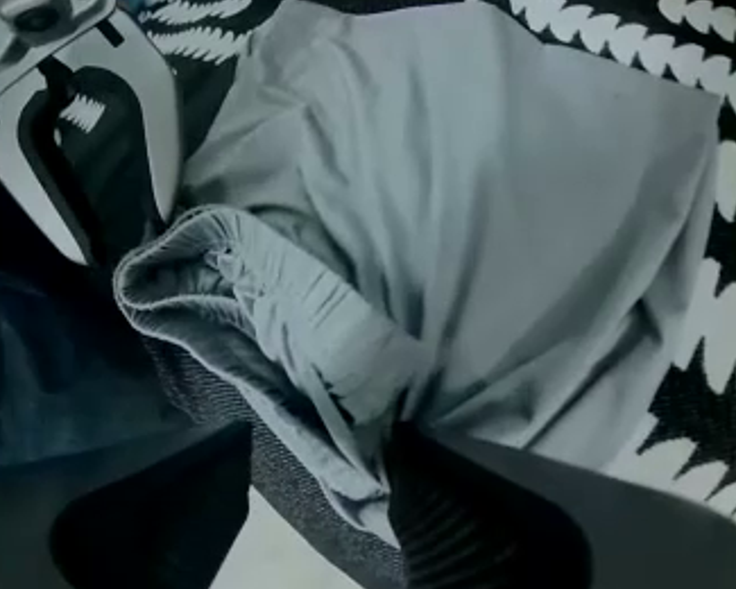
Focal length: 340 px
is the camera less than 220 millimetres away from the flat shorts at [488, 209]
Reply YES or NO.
YES

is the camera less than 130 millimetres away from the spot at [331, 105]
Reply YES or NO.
NO

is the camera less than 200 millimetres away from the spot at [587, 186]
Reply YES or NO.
YES

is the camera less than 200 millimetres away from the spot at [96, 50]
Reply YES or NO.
YES

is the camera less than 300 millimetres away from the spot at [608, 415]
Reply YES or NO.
YES

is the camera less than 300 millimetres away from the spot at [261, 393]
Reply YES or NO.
YES

